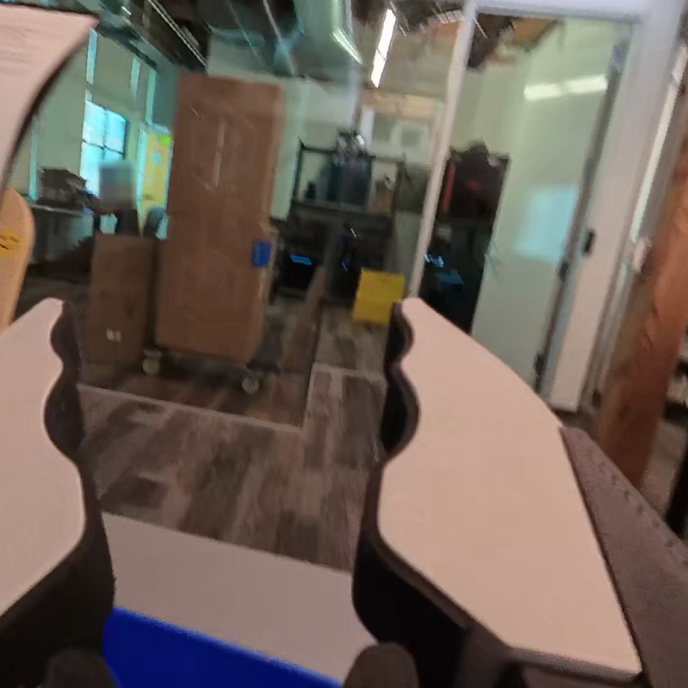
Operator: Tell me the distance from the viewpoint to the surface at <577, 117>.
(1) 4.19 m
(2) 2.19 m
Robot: (1)
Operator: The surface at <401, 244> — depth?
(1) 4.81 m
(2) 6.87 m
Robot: (1)
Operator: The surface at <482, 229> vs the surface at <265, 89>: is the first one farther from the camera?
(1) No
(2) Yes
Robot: (2)
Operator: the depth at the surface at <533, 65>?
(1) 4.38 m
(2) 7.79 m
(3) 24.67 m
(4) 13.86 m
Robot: (1)
